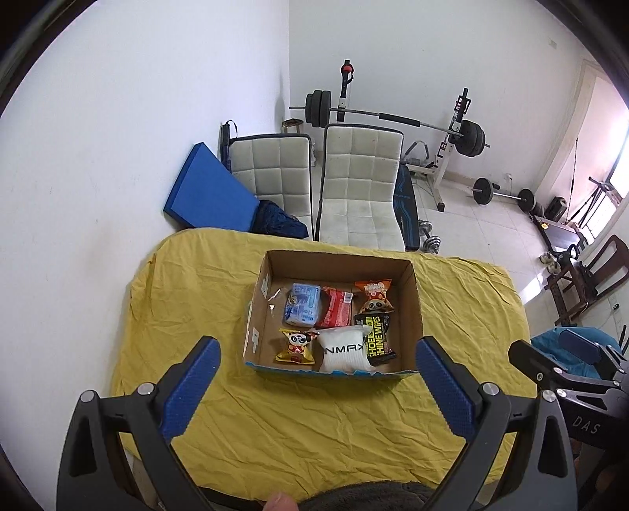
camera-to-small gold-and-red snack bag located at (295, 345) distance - 44.7 cm
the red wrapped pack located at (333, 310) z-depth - 51.6 cm
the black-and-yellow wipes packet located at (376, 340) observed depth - 48.3 cm
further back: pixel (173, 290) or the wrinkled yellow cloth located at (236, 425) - Pixel (173, 290)
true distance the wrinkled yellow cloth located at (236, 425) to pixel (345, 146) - 113.5 cm
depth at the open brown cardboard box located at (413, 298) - 47.6 cm
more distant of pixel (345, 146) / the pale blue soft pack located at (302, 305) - Pixel (345, 146)
